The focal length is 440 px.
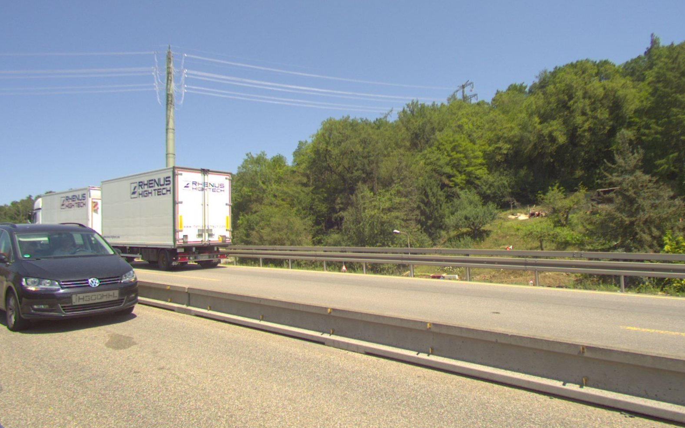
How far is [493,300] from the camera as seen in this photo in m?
9.01

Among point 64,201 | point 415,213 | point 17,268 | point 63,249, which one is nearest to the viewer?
point 17,268

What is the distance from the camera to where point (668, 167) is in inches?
1751

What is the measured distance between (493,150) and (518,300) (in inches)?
2726

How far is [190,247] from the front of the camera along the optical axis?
15.9m

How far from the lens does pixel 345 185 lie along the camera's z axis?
78.4 meters

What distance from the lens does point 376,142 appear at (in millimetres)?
73155

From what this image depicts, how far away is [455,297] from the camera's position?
957cm

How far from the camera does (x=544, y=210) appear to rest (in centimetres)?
6202

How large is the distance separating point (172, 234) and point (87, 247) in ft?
26.6

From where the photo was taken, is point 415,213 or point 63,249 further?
point 415,213

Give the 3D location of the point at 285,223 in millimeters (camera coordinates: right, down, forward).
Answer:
(-8297, 1331, 63520)

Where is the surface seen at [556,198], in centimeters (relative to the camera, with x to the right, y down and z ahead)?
(2728, -194, 5513)

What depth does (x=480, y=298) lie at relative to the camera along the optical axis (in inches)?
366

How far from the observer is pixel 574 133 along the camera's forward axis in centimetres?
6618

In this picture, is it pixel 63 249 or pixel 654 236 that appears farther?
pixel 654 236

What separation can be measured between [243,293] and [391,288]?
12.0 feet

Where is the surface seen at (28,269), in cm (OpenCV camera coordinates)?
(-536, 92, 749)

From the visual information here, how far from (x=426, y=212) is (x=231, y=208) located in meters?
46.2

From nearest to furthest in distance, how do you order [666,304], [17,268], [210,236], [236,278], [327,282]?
1. [17,268]
2. [666,304]
3. [327,282]
4. [236,278]
5. [210,236]

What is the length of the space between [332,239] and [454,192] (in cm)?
2158

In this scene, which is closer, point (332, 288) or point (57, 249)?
point (57, 249)

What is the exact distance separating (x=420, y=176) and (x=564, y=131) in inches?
852
